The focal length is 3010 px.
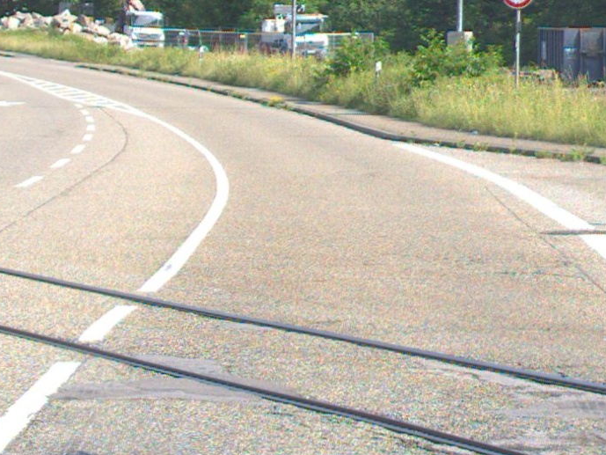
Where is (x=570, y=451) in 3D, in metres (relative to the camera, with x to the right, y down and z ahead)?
(1.00, 0.84, 11.29)

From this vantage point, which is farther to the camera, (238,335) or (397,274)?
(397,274)

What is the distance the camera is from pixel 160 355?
14747 millimetres

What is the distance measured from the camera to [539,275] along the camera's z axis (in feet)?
66.9

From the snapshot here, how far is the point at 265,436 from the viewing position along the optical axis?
38.2 ft

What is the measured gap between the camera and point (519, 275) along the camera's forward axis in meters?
20.4

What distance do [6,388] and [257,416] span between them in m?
1.58

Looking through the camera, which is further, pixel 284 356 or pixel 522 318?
pixel 522 318

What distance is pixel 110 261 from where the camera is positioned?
21.7 m

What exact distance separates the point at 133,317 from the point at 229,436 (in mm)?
5327

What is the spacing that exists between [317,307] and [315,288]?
1.58m

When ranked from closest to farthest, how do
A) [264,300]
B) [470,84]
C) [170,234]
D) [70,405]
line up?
[70,405] → [264,300] → [170,234] → [470,84]

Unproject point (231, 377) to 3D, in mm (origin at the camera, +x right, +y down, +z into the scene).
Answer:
(-325, 676, 13786)

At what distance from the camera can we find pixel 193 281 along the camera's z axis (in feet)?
65.2

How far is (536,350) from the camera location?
48.9 feet

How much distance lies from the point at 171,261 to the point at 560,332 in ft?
19.9

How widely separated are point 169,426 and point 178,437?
0.84ft

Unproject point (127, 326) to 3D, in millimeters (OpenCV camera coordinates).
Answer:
(-945, 531, 16306)

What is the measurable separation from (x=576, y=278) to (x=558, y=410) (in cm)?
757

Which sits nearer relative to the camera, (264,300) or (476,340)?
(476,340)

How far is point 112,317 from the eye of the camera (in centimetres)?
1669

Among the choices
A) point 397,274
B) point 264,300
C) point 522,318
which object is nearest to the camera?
point 522,318

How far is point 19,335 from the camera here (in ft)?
52.0
